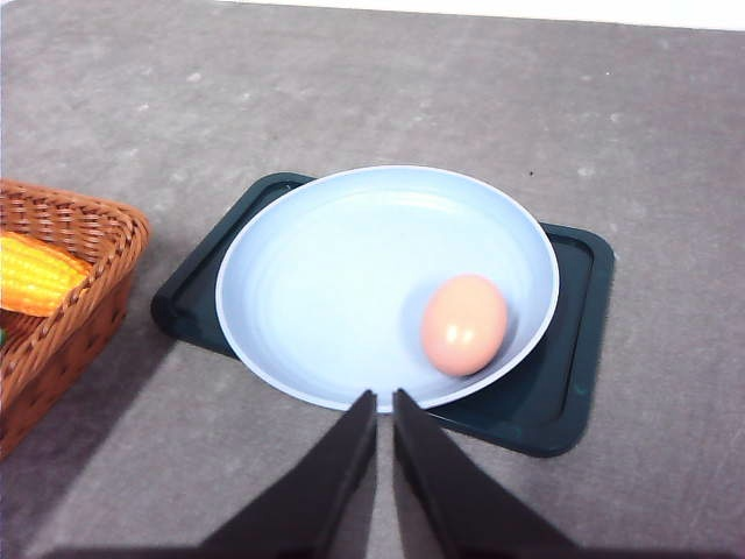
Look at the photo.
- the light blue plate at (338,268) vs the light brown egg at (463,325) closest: light brown egg
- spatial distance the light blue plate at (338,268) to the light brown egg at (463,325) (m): 0.11
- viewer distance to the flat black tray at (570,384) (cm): 28
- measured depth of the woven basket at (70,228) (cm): 33
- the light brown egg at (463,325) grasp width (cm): 4
